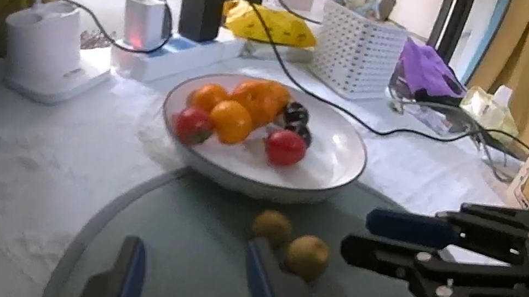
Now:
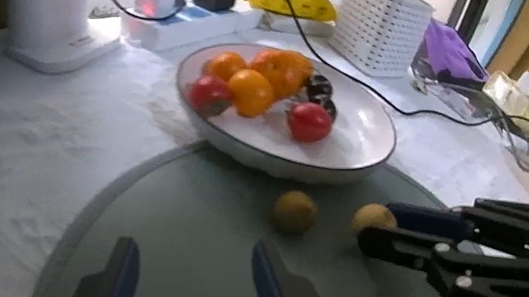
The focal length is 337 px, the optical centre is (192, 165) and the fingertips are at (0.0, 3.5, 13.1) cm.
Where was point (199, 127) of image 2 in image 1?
[183, 154]
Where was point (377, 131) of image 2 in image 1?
[348, 153]
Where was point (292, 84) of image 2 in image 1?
[270, 112]
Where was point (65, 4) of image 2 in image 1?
[59, 37]
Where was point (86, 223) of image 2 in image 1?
[85, 242]
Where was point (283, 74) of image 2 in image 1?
[261, 103]
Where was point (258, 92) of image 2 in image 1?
[238, 121]
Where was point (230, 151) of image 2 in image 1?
[212, 177]
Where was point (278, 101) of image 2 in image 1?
[256, 129]
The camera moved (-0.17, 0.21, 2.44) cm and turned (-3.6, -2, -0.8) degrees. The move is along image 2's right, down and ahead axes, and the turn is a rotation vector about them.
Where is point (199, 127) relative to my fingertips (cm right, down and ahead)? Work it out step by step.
Match in image 1: (183, 154)
Lens distortion: small
Corrected for the turn = (183, 154) rotated by (3.6, 2, 0.8) degrees = (195, 133)
Shift in y = 133 - 127 = 6 px, too small to triangulate
Depth ≈ 21.0 cm
Right of the camera = (x - centre x) · depth / focal length = (199 - 192) · 21.0 / 337 = 0.4 cm
Down from the camera = (y - centre y) · depth / focal length = (127 - 165) · 21.0 / 337 = -2.4 cm
From the fingertips = (right, down, depth) - fingertips = (0.4, -2.4, 21.0) - (0.0, 3.5, 13.1) = (0.4, -5.9, 7.9) cm
Would the fingertips close on that exact spot? no
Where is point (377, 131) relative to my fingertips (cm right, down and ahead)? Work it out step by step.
Match in image 1: (348, 153)
Lens distortion: too large to triangulate
Depth ≈ 24.3 cm
Right of the camera ≈ 15.0 cm
Down from the camera ≈ -2.8 cm
From the fingertips = (right, down, depth) - fingertips = (15.0, -2.8, 24.3) - (0.0, 3.5, 13.1) = (15.0, -6.3, 11.2) cm
Would the fingertips close on that exact spot? no
